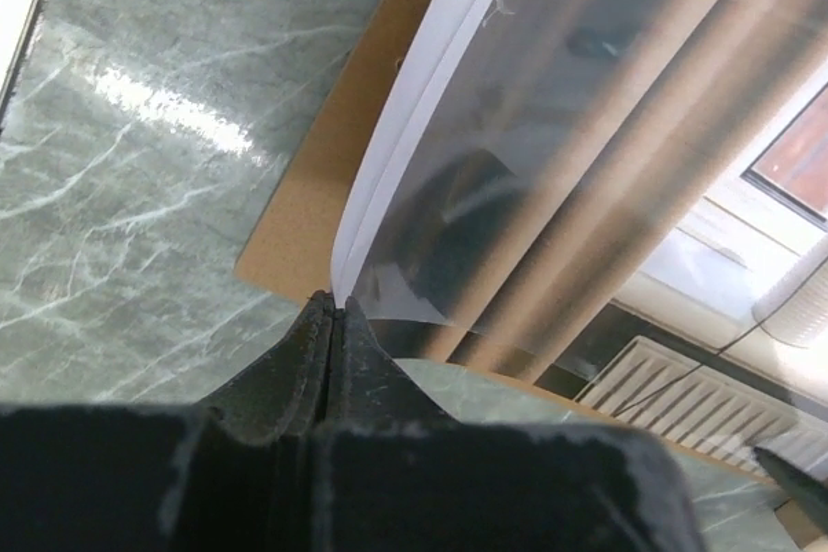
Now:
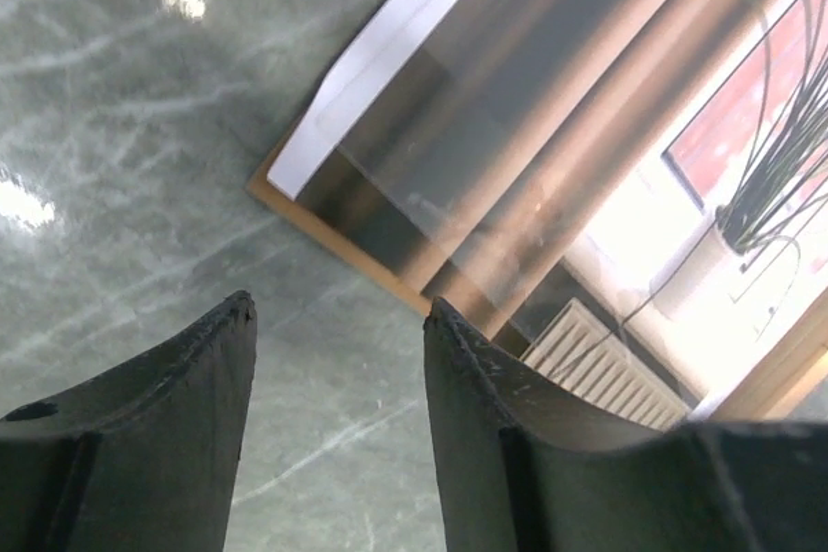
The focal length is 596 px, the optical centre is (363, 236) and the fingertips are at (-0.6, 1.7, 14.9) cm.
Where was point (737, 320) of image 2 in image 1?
out of view
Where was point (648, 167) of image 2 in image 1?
[723, 190]
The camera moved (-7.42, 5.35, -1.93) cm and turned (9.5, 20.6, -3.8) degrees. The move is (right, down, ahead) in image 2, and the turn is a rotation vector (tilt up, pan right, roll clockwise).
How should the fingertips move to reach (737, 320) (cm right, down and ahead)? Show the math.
In image 1: out of view, so can't triangulate
Estimated depth ≈ 30.7 cm
Right of the camera ≈ 19.5 cm
Down from the camera ≈ 4.4 cm
From the fingertips = (right, down, depth) - fingertips = (19.5, 4.4, 30.7) - (-0.6, 1.7, 14.9) = (20.1, 2.7, 15.8) cm
Between the fingers? no
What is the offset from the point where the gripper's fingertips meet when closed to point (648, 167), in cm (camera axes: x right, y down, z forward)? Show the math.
In image 1: (723, 190)
Lens distortion: small
Without the rotation = (723, 190) rotated by (-9.5, -20.6, 3.8) degrees = (473, 304)
Shift in x = 473 - 648 = -175 px
Pixels from centre = 473 - 363 = 110 px
Depth = (focal length * move right - pixels from centre * move ahead) / shift = (596 * (-7.42) - 110 * (-1.93)) / (-175) = (-4422.32 - (-212.3)) / (-175) = -4210.02 / (-175) = 24.1 cm
Right of the camera = (x - centre x) * depth / focal length = (648 - 363) * 24.1 / 596 = 11.5 cm
Down from the camera = (y - centre y) * depth / focal length = (167 - 236) * 24.1 / 596 = -2.8 cm
From the fingertips = (right, down, depth) - fingertips = (11.5, -2.8, 24.1) - (-0.6, 1.7, 14.9) = (12.1, -4.5, 9.2) cm
Between the fingers? no
